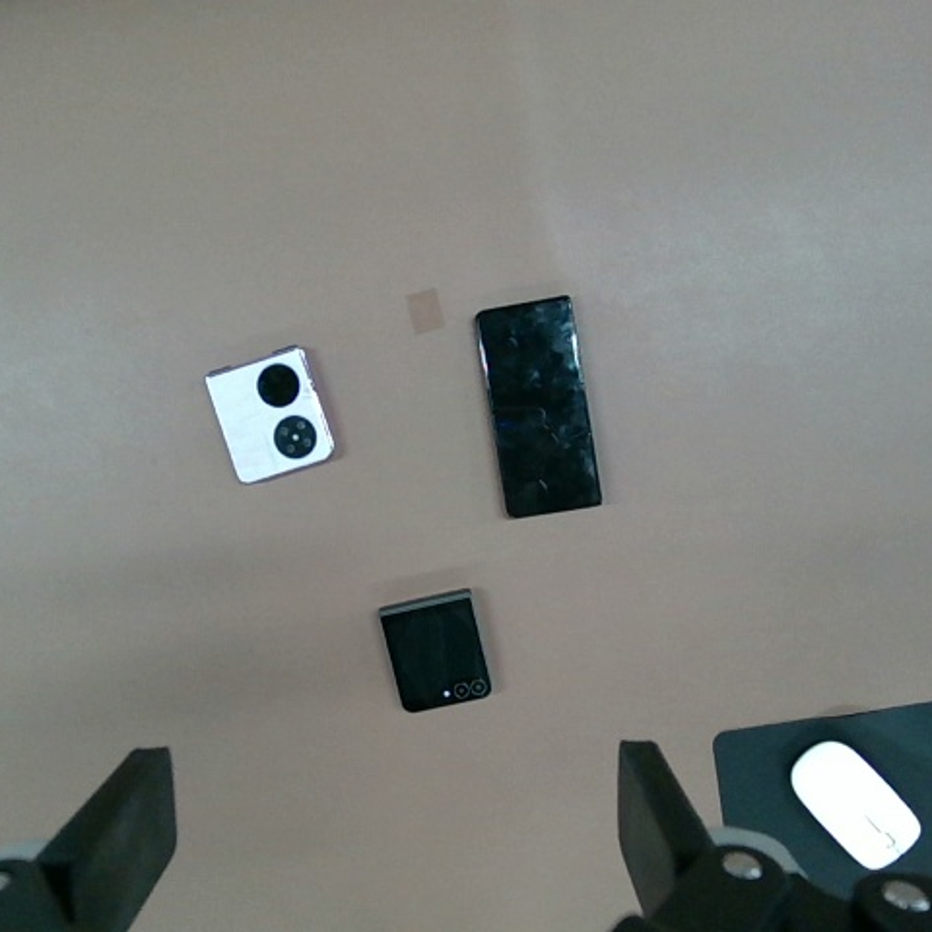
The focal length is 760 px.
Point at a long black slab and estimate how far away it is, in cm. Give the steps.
Position in the image: (542, 402)
Endpoints: (521, 304), (554, 511)
Size in the image = √((554 - 521)² + (511 - 304)²) = 210 px
Real size ≈ 15.6 cm
Depth = focal length × real size / size in the image = 760 × 15.6 / 210 = 56.5 cm
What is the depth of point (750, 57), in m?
0.535
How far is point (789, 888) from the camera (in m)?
0.100
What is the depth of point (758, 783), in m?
0.587
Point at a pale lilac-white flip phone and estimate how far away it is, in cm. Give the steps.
Position in the image: (270, 414)
Endpoints: (253, 363), (289, 470)
Size in the image = √((289 - 253)² + (470 - 363)²) = 113 px
Real size ≈ 8.3 cm
Depth = focal length × real size / size in the image = 760 × 8.3 / 113 = 55.8 cm
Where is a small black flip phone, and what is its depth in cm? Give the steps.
Position in the image: (437, 651)
Endpoints: (423, 599), (448, 705)
Size in the image = √((448 - 423)² + (705 - 599)²) = 109 px
Real size ≈ 8.4 cm
Depth = focal length × real size / size in the image = 760 × 8.4 / 109 = 58.6 cm
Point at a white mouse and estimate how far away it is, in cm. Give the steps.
Position in the image: (853, 806)
Endpoints: (803, 753), (903, 854)
Size in the image = √((903 - 803)² + (854 - 753)²) = 142 px
Real size ≈ 10.5 cm
Depth = focal length × real size / size in the image = 760 × 10.5 / 142 = 56.2 cm
